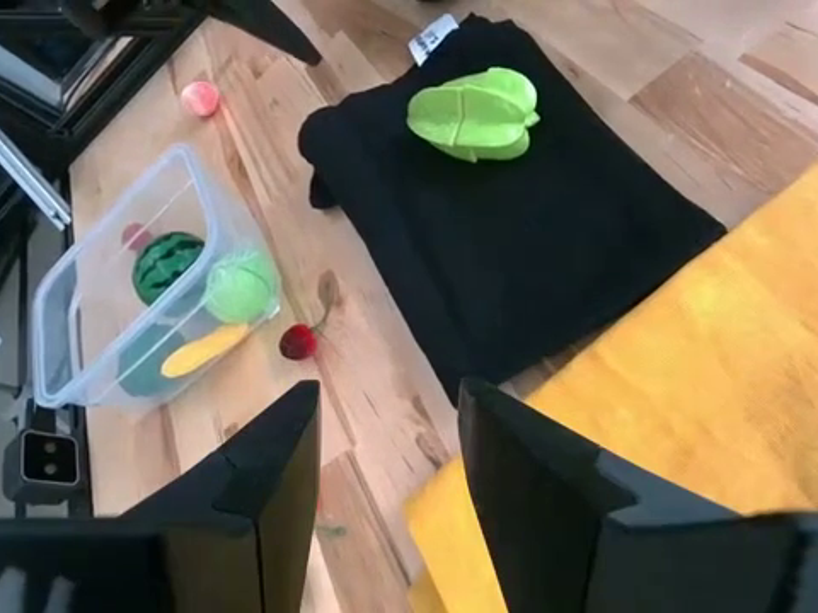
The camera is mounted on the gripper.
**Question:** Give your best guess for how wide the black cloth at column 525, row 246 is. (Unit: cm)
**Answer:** 13.9 cm

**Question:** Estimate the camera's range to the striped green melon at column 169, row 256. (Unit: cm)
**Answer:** The depth is 37.4 cm.

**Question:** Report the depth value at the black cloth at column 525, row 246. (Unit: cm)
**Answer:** Approximately 27.9 cm.

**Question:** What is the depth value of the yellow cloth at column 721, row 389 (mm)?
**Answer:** Depth: 210 mm.

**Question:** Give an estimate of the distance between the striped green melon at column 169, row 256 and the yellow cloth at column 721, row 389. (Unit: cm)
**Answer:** I'd say 31.7 cm.

